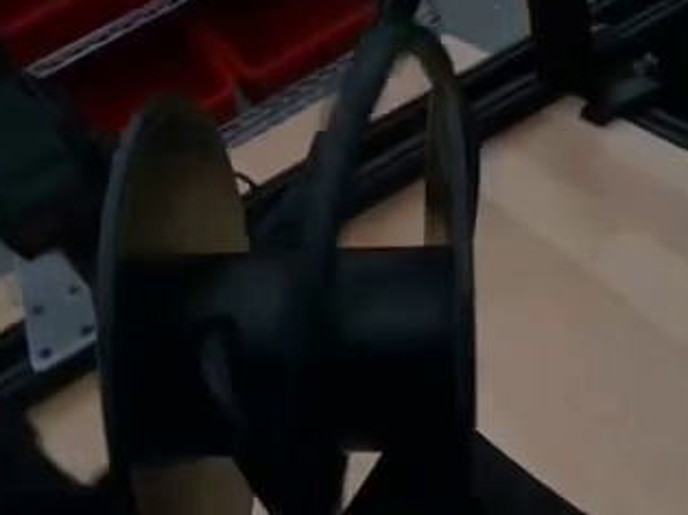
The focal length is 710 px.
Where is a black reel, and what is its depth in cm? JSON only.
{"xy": [289, 350], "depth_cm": 10.6}
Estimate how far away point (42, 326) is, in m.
0.500
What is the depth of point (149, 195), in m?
0.110
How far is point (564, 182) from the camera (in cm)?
48.1
